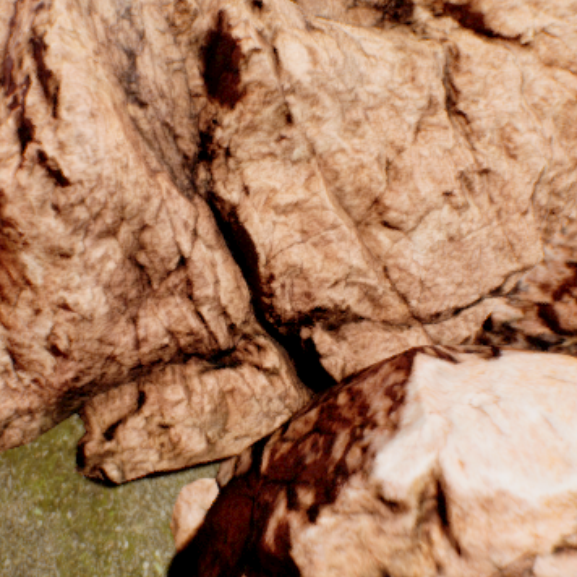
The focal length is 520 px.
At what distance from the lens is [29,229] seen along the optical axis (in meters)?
6.14

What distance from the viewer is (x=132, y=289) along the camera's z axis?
22.6 ft

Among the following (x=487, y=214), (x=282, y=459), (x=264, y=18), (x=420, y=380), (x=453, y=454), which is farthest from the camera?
(x=487, y=214)

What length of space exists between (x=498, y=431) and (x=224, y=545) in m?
3.43

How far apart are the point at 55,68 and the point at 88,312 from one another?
116 inches

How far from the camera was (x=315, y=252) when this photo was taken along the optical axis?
286 inches

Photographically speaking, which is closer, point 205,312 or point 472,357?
point 472,357

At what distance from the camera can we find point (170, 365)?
7366 millimetres

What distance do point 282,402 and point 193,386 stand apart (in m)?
1.27

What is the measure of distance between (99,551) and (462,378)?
503cm

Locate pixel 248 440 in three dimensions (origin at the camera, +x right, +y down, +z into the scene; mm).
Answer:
(-565, 2098, 7151)

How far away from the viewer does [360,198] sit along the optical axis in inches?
293

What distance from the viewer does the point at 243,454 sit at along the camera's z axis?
7.10 metres

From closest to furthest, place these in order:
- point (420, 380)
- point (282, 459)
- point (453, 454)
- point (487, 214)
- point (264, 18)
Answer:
point (453, 454) < point (420, 380) < point (282, 459) < point (264, 18) < point (487, 214)

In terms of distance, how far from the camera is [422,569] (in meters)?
4.81

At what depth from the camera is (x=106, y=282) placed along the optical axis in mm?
6605

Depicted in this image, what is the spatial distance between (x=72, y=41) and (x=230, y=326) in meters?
4.18

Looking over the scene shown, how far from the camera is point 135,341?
7.01 m

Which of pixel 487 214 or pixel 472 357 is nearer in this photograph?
pixel 472 357

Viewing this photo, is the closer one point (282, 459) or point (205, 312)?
point (282, 459)

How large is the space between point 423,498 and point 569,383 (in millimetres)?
2186

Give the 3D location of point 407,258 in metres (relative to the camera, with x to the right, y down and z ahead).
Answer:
(1.68, -0.43, 7.51)

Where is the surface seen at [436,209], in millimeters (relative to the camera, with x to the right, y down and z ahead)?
(2065, -1103, 7419)
